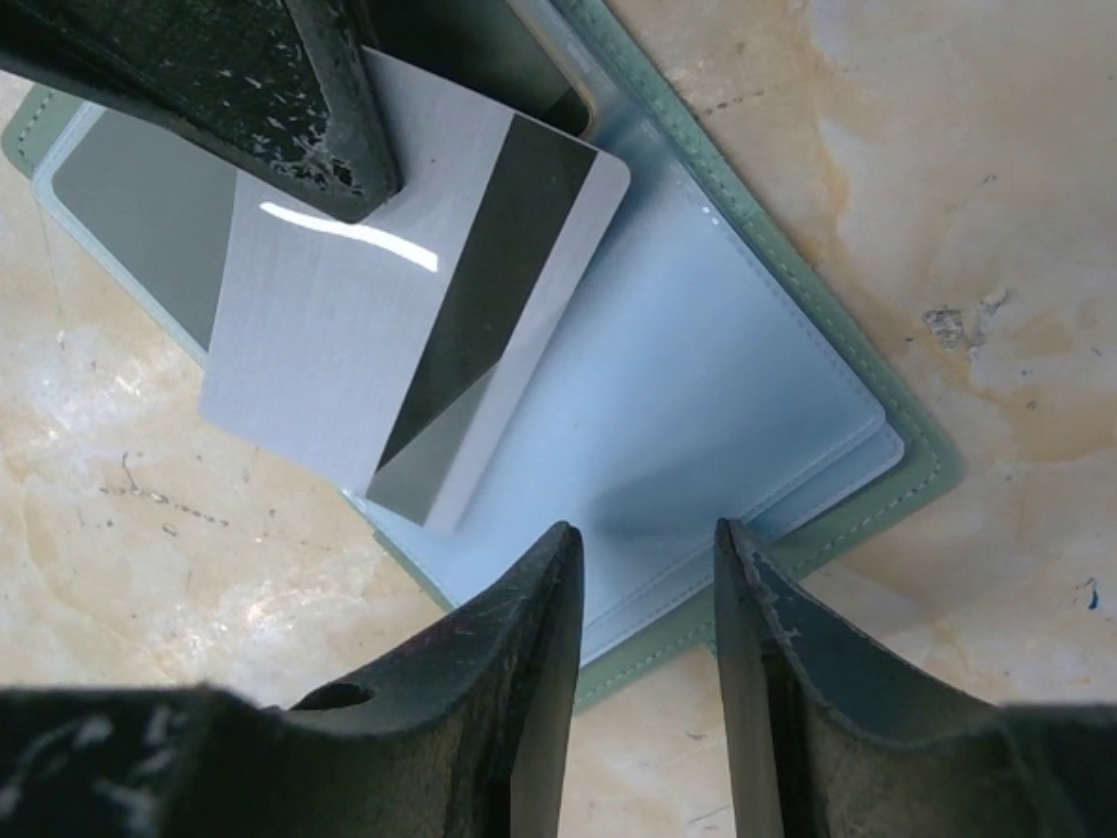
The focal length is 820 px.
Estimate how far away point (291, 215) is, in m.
0.132
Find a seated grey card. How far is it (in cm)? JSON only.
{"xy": [388, 315], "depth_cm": 13.9}
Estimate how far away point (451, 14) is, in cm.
12.4
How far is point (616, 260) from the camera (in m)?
0.138
